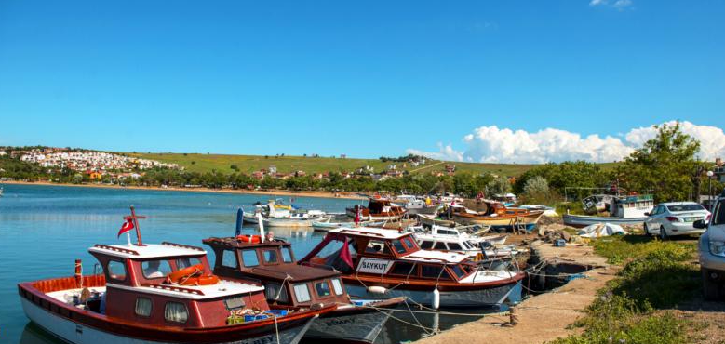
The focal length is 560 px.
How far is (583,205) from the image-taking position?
65026mm

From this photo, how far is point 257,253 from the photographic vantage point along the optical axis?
18433 mm

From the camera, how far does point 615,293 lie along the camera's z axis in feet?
54.0

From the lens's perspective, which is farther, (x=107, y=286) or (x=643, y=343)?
(x=107, y=286)

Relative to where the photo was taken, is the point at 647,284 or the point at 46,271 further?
the point at 46,271

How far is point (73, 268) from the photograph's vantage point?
31624 millimetres

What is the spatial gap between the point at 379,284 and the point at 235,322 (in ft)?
29.7

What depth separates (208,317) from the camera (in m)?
13.7

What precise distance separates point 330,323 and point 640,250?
1607 centimetres

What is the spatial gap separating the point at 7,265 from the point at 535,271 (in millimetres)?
28999

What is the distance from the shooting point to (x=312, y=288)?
54.1 ft

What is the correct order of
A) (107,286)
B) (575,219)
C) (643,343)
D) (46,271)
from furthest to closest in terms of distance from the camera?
(575,219), (46,271), (107,286), (643,343)

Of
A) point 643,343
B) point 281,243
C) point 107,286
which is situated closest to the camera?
point 643,343

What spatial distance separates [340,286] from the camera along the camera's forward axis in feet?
57.2

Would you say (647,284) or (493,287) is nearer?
(647,284)

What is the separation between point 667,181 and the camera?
5096 cm

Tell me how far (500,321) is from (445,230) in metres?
19.7

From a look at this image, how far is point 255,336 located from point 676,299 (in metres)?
10.4

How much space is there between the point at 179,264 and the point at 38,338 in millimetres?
6933

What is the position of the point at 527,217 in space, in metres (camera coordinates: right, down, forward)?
(15.10, 4.14, 51.18)

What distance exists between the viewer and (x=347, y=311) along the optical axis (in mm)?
16364

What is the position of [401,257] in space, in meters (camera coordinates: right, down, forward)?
(1.58, 3.43, 22.53)

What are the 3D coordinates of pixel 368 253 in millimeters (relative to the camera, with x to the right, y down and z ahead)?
(227, 3309, 22707)
